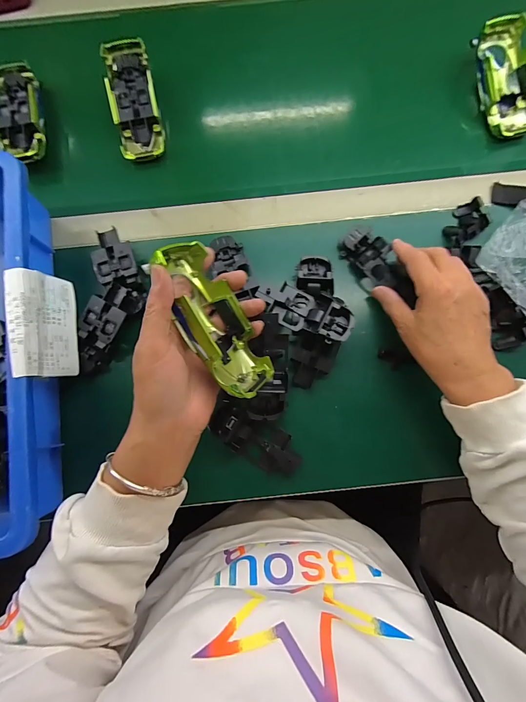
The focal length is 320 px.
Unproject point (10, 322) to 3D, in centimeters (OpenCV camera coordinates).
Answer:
(-22.4, -2.5, 28.5)

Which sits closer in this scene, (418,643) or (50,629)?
(418,643)

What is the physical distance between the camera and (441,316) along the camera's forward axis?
0.282 metres

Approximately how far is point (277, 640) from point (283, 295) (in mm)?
276

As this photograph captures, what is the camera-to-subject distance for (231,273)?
10.58 inches

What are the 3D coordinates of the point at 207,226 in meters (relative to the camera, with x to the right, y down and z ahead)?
(-0.067, -0.150, 0.388)

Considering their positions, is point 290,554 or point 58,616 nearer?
point 58,616

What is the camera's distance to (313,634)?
7.85 inches

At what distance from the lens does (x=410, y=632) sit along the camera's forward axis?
212 mm

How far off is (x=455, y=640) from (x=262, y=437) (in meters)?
0.205

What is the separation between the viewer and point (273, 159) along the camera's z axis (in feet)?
1.405

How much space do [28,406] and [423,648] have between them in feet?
1.121

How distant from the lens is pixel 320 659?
190mm

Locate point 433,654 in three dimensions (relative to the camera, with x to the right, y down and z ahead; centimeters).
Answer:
(10.5, 18.7, 19.8)

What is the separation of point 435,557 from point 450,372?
79.5 centimetres

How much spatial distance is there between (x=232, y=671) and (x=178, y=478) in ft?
0.407

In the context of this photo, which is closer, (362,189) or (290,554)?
(290,554)

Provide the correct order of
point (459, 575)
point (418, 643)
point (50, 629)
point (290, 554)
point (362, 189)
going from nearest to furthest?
point (418, 643)
point (50, 629)
point (290, 554)
point (362, 189)
point (459, 575)

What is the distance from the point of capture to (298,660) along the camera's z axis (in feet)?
0.634

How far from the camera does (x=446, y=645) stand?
0.204 m

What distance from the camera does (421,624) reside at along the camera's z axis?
219 mm

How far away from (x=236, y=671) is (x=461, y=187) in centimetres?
49.2

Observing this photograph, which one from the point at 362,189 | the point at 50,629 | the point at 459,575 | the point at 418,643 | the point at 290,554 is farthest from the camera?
the point at 459,575
